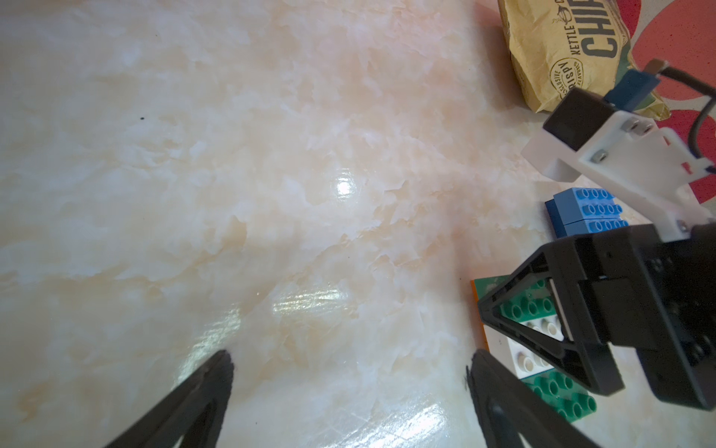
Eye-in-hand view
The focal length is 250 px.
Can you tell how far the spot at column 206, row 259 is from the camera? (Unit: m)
0.160 metres.
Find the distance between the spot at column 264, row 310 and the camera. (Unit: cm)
16.3 centimetres.
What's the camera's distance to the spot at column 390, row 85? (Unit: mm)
It's about 265 millimetres away.
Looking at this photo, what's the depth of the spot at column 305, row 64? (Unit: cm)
The depth is 23.5 centimetres.
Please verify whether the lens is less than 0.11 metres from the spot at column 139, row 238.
No
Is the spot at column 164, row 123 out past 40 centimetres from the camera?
No
